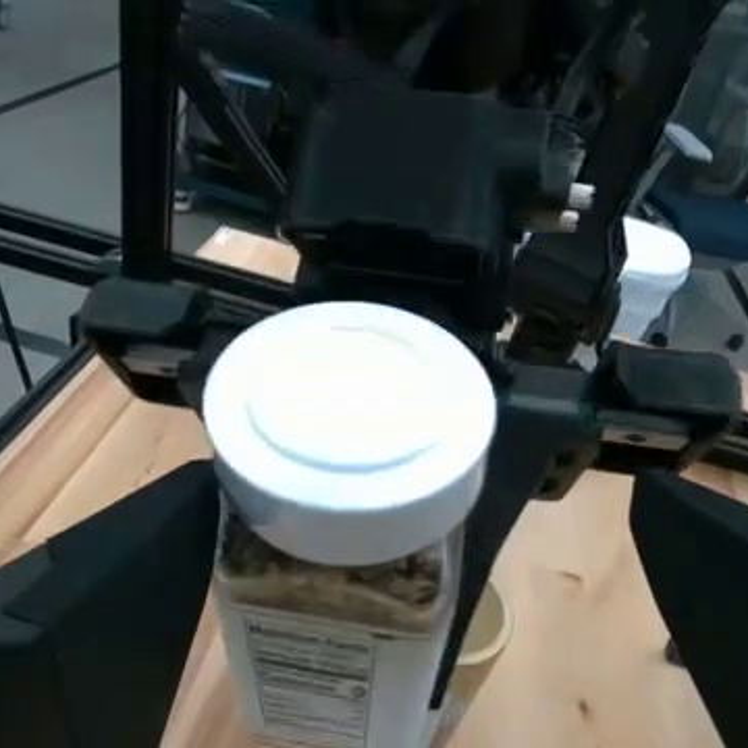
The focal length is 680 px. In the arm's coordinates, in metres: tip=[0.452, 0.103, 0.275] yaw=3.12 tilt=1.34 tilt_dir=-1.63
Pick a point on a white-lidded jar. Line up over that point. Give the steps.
White-lidded jar: at (348, 395)
Spot straight below the gripper: (431, 492)
Offset right in the image ≈ -0.016 m
Offset up in the image ≈ 0.003 m
Image right, in the arm's axes = (cos(yaw), sin(yaw)) = (cos(3.12), sin(3.12)) = (-1.000, 0.022)
Image up, in the arm's axes = (-sin(yaw), cos(yaw)) = (-0.022, -1.000)
Move = offset right × image right + offset up × image up = -0.016 × (-1.000, 0.022) + 0.003 × (-0.022, -1.000) = (0.016, -0.003) m
Target = tip + move = (0.452, 0.103) + (0.016, -0.003) = (0.468, 0.100) m
Distance to move = √(0.016² + (-0.003)²) = 0.016 m
Lined up before the move (within 0.02 m)? 0.016 < 0.02, so yes
